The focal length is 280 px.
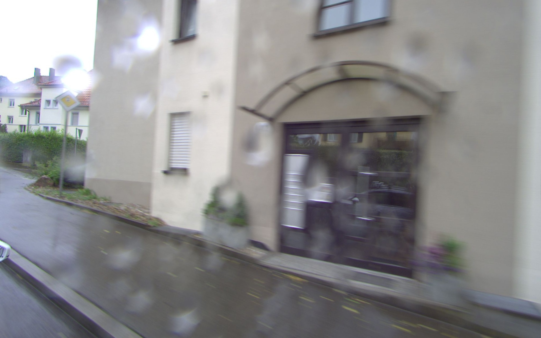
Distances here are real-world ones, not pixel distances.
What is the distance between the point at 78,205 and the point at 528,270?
8305mm

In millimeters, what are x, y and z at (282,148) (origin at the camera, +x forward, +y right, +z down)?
(4809, 188, -475)

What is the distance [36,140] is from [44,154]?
98 cm

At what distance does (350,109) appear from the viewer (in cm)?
419

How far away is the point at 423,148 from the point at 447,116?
0.47m

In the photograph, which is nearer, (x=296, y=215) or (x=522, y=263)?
(x=522, y=263)

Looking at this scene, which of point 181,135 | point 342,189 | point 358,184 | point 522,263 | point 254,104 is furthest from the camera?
point 358,184

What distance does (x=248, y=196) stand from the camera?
4.99m

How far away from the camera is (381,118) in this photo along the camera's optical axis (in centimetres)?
400

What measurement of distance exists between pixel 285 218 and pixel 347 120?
1.80 m

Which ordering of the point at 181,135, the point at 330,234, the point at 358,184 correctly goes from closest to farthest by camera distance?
the point at 181,135, the point at 358,184, the point at 330,234

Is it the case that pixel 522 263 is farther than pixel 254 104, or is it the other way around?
pixel 254 104

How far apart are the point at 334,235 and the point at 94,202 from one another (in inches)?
259

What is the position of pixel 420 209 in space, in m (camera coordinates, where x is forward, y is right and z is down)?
(3.80, 2.03, 0.44)

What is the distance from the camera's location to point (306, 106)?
4.52 metres

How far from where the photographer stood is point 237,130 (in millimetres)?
5178

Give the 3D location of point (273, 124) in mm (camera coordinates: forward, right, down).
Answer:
(4776, 29, -859)

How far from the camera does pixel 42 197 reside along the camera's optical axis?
24.8 ft

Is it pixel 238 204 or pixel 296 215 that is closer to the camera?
pixel 296 215

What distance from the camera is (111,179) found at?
7682mm

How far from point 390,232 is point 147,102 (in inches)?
285

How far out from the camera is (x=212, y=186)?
17.6 ft

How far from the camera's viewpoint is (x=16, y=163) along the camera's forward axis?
1934cm
